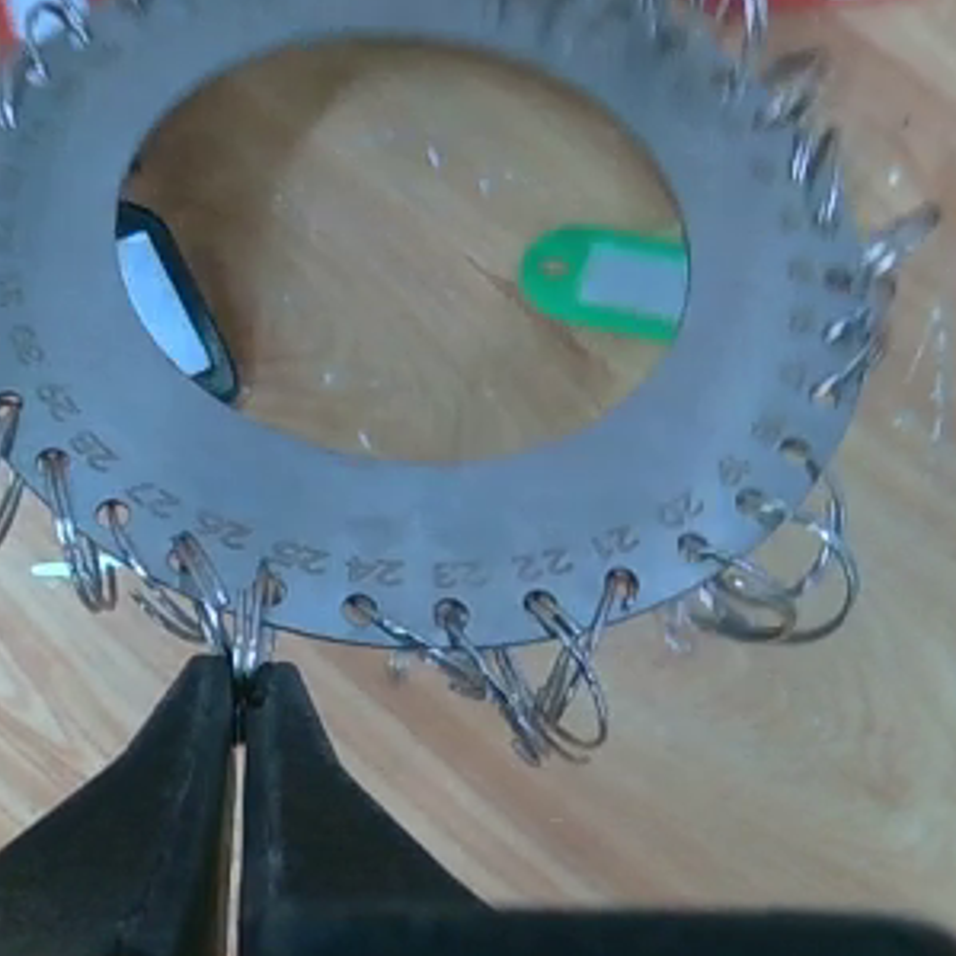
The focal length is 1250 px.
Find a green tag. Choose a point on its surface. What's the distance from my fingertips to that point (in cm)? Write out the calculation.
Where the fingertips would meet: pixel (243, 693), depth: about 14.9 cm
Green tag: pixel (602, 279), depth: about 22.8 cm
Forward = object depth - fingertip depth = 22.8 - 14.9 = 7.9 cm
Right of the fingertips: about 6.2 cm
Down from the fingertips: about -6.5 cm
Total distance = sqrt(forward^2 + right^2 + down^2) = sqrt(7.9^2 + 6.2^2 + (-6.5)^2) = 12.0 cm
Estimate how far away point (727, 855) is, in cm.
24.3
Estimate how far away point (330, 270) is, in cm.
24.0
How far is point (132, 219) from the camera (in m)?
0.234
